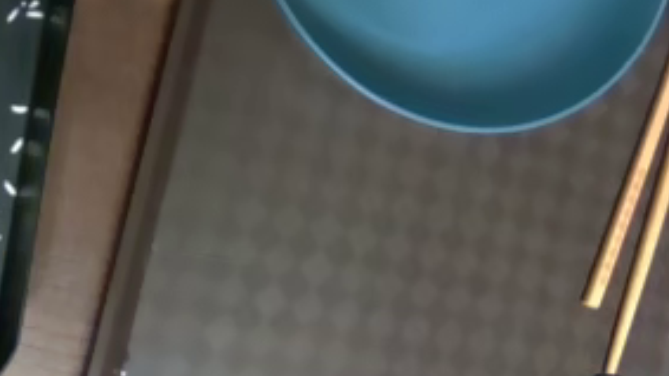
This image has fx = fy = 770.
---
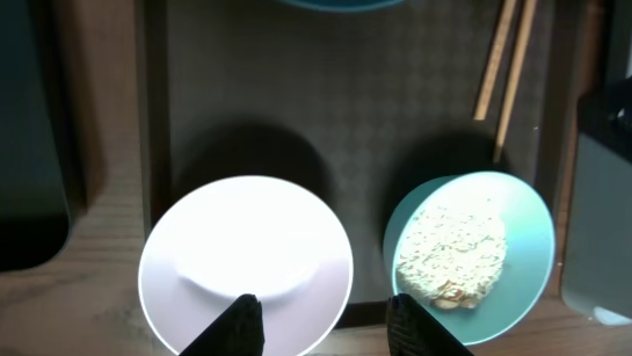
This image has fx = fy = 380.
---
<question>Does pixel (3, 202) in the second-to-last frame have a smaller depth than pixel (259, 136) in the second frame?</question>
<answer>No</answer>
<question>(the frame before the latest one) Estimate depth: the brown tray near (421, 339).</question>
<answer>Approximately 0.363 m</answer>
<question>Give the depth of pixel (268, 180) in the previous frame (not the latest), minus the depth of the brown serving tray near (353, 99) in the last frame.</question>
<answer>0.080 m</answer>
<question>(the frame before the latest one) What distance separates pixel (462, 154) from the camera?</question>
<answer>Approximately 0.371 m</answer>
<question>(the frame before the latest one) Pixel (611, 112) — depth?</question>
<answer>Approximately 0.401 m</answer>
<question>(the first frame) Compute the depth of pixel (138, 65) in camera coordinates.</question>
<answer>Approximately 0.315 m</answer>
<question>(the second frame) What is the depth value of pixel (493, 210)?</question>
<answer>Approximately 0.272 m</answer>
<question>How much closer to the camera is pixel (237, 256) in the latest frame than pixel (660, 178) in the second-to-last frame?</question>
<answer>0.156 m</answer>
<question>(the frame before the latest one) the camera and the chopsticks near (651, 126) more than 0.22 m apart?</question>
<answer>Yes</answer>
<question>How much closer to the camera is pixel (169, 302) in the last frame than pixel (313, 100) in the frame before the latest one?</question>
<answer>0.117 m</answer>
